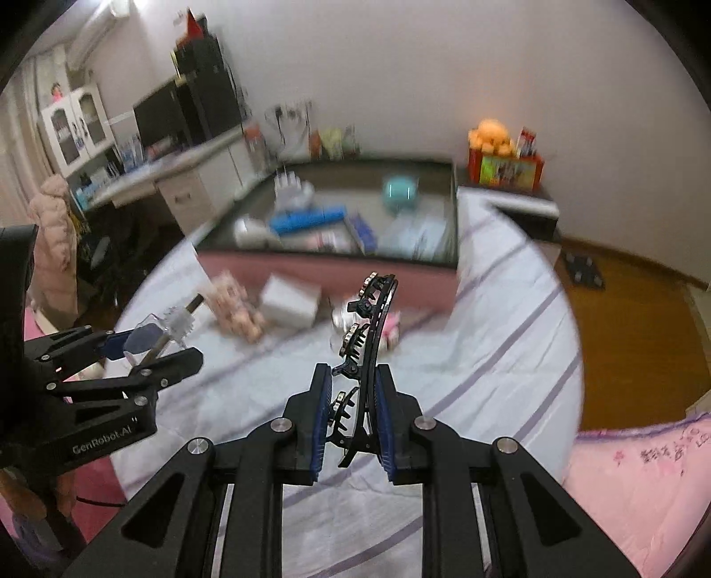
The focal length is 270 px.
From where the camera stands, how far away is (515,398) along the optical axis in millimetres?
170

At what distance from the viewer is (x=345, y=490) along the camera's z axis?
149mm

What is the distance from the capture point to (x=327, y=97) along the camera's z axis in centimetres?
104.4

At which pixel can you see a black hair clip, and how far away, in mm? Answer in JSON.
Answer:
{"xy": [365, 351], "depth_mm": 117}

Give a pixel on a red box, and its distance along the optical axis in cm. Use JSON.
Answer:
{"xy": [502, 156], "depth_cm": 87.5}

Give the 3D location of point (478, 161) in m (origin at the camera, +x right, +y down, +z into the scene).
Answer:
(0.536, -0.597, 0.937)

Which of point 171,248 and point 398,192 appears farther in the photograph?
point 171,248

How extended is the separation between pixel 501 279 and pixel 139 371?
1.000 feet

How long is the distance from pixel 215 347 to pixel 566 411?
31.6cm

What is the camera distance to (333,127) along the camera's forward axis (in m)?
1.170

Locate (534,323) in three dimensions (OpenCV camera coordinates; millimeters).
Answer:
(167, 17, 207)

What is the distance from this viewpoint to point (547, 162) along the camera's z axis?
0.968 m

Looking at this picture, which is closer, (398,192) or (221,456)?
(221,456)

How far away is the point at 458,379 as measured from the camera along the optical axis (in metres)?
0.190

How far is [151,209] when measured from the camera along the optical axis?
6.362 feet

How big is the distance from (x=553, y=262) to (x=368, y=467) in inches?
49.84

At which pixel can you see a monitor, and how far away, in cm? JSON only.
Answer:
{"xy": [165, 116], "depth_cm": 103.3}

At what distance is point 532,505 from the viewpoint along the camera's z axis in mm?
45

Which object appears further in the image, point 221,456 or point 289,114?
point 289,114

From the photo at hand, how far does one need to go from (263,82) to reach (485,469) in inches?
62.72
